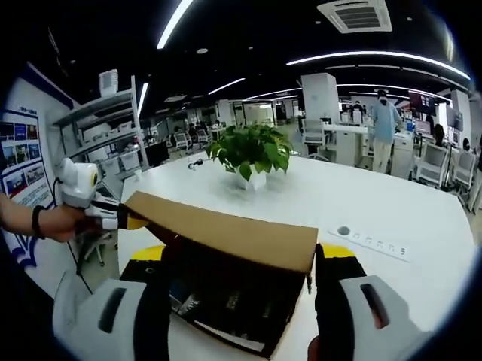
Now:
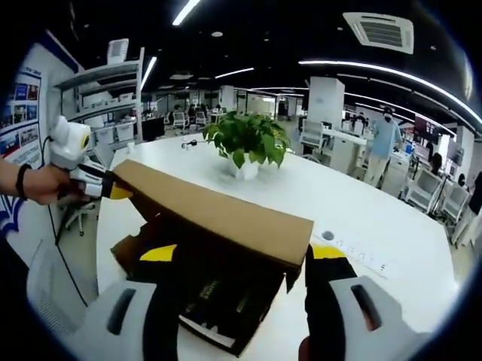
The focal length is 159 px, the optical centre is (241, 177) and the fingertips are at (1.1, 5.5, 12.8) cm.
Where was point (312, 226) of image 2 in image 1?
[317, 232]
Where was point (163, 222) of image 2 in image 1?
[181, 243]
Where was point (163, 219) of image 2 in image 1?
[181, 240]
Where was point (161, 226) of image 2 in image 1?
[180, 248]
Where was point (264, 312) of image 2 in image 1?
[290, 314]
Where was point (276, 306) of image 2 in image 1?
[303, 306]
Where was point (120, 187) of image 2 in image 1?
[135, 218]
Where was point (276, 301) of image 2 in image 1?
[301, 302]
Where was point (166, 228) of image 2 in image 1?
[182, 249]
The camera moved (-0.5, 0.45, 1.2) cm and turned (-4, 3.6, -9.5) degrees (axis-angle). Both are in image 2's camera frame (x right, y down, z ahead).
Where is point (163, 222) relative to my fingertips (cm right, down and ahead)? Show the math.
Same point in image 1: (181, 243)
Lens distortion: too large to triangulate
Depth: about 30.7 cm
Right of the camera: about -17.0 cm
Down from the camera: about 9.7 cm
From the fingertips = (right, down, depth) - fingertips = (-17.0, 9.7, 30.7) - (1.1, 5.5, 12.8) = (-18.1, 4.2, 17.9) cm
Between the fingers? no
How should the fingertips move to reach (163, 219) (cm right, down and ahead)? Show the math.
Same point in image 1: (181, 240)
Lens distortion: too large to triangulate
Depth: about 30.8 cm
Right of the camera: about -17.0 cm
Down from the camera: about 9.0 cm
From the fingertips = (right, down, depth) - fingertips = (-17.0, 9.0, 30.8) - (1.1, 5.5, 12.8) = (-18.1, 3.5, 18.0) cm
Between the fingers? no
